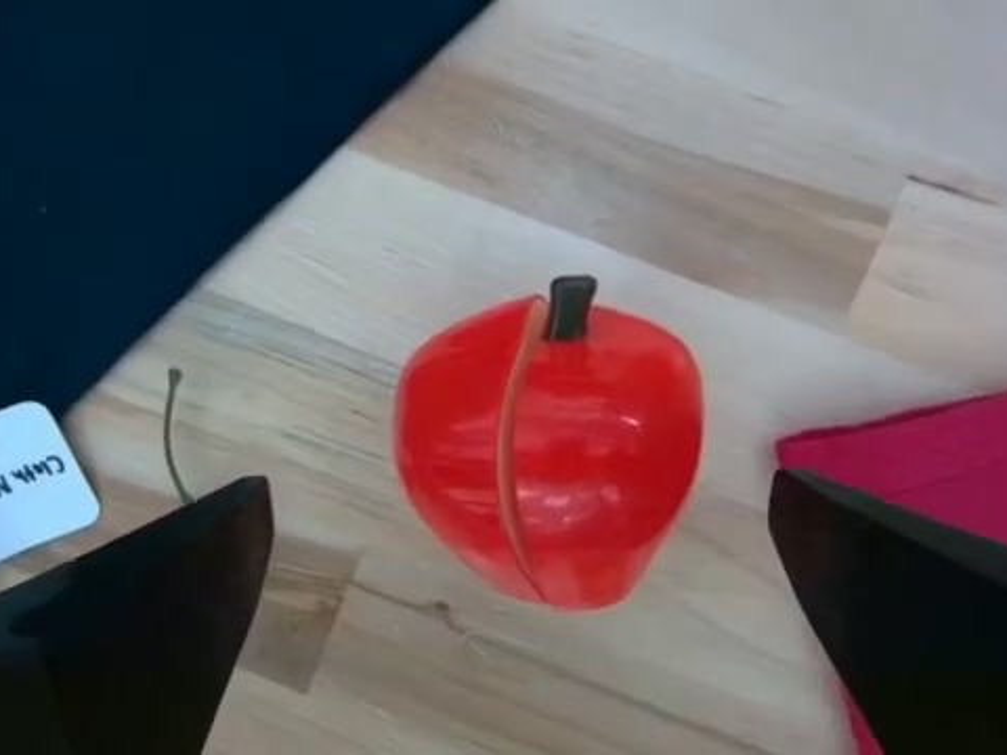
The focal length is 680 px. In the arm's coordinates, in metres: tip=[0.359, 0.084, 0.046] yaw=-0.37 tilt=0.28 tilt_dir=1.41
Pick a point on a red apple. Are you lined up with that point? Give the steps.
Red apple: pixel (548, 460)
Going straight down, the gripper lands at: (518, 499)
Gap right in the image ≈ 0.005 m
Gap up in the image ≈ 0.006 m
Image right, in the arm's axes = (cos(yaw), sin(yaw)) = (cos(-0.37), sin(-0.37)) = (0.932, -0.362)
Image up, in the arm's axes = (-sin(yaw), cos(yaw)) = (0.362, 0.932)
Move = gap right * image right + gap up * image up = 0.005 * (0.932, -0.362) + 0.006 * (0.362, 0.932) = (0.007, 0.004) m
Target = tip + move = (0.359, 0.084) + (0.007, 0.004) = (0.366, 0.088) m
Length of the move = sqrt(0.007^2 + 0.004^2) = 0.008 m
Lined up (within 0.02 m)? 0.008 < 0.02, so yes
